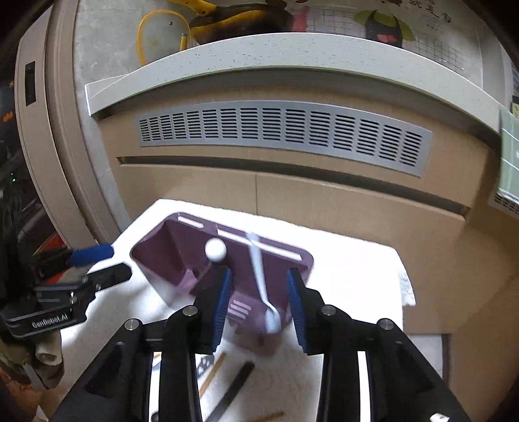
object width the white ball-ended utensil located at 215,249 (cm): 2.0
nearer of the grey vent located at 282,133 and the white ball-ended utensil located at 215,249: white ball-ended utensil
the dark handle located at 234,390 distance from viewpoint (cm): 16.2
